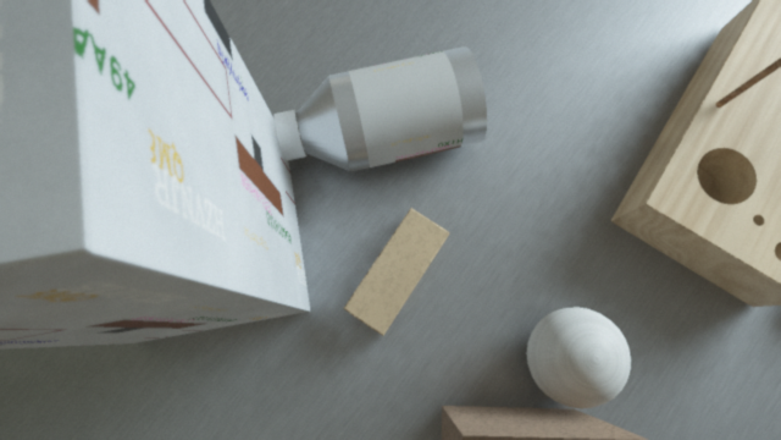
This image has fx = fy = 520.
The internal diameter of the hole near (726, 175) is 4 centimeters.
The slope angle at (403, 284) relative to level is 0°.
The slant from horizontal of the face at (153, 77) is 90°.
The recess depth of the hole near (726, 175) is 4 centimeters.
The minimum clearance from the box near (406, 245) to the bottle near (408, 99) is 3 centimeters.
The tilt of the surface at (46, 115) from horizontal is 0°.
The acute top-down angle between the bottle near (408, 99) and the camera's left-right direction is 13°.
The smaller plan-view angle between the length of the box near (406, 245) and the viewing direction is 33°.
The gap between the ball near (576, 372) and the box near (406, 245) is 7 centimeters.
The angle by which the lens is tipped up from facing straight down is 12°.
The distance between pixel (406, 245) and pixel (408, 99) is 9 centimeters.
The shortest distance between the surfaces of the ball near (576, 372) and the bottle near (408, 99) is 11 centimeters.
